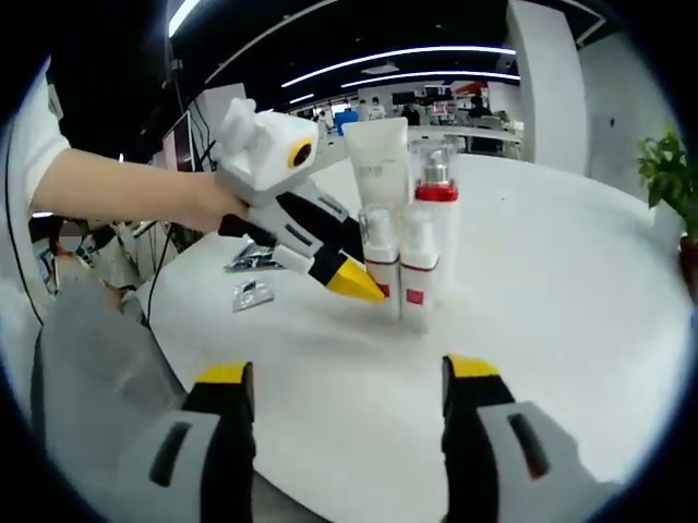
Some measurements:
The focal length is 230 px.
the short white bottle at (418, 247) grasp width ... 1.1 in.
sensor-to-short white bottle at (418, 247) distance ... 6.3 in.
